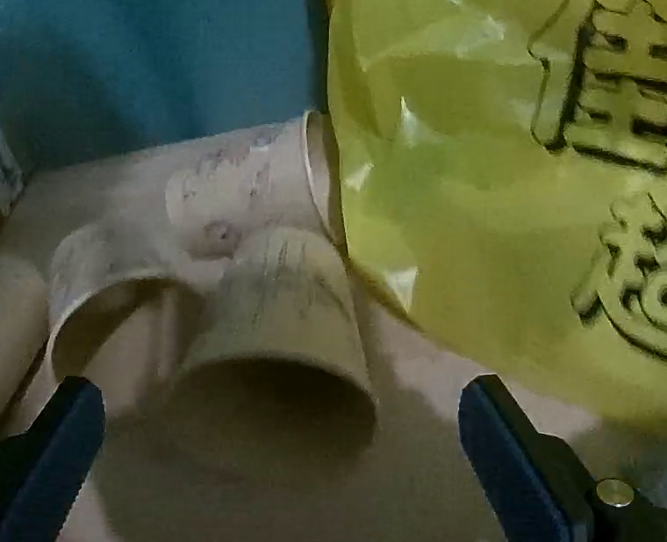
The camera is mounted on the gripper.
Question: Locate any cup and estimate the distance from the camera (cm).
Answer: [279, 352], 16 centimeters

Question: Could you estimate how far the yellow plastic bag @ [640, 54] is from the camera? Round it. Answer in a sentence.
Answer: The camera is 15 centimeters from the yellow plastic bag @ [640, 54].

Question: Is pixel [190, 300] less than 10 centimeters out from the lens?
Answer: no

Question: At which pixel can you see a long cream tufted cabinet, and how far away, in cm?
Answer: This image doesn't seem to have a long cream tufted cabinet in it.

Question: What's the camera depth reading for pixel [580, 364]? Round it. Tell me briefly.
Answer: Close to 19 centimeters.

